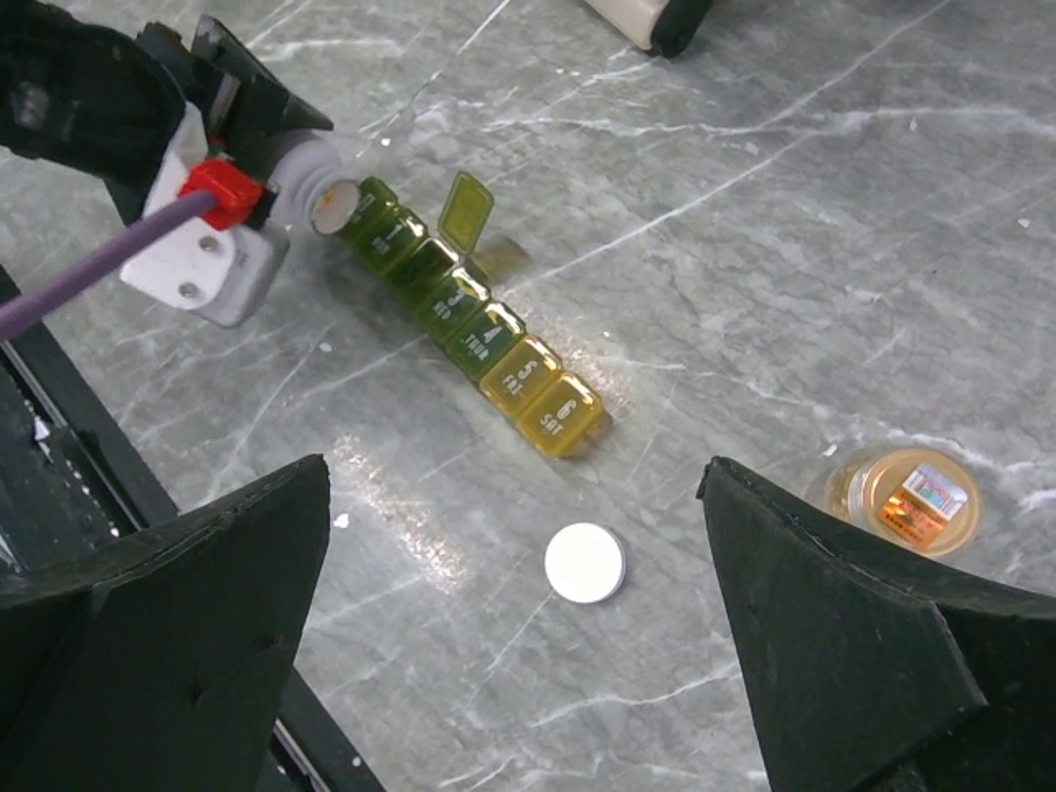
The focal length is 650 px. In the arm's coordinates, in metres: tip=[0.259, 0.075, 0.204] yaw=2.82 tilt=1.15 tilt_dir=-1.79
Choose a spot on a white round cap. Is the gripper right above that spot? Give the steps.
White round cap: at (584, 553)
Going straight down, the gripper lands at: (618, 527)
Error right in the picture ≈ -0.015 m
Error up in the picture ≈ -0.014 m
Picture right, in the arm's axes = (cos(yaw), sin(yaw)) = (cos(2.82), sin(2.82)) = (-0.949, 0.316)
Picture up, in the arm's axes = (-sin(yaw), cos(yaw)) = (-0.316, -0.949)
Move = error right × picture right + error up × picture up = -0.015 × (-0.949, 0.316) + (-0.014) × (-0.316, -0.949) = (0.019, 0.009) m
New position = tip + move = (0.259, 0.075) + (0.019, 0.009) = (0.278, 0.084) m
Length of the move = √(0.019² + 0.009²) = 0.021 m
Lined up (within 0.02 m)? 0.021 ≥ 0.02, so no
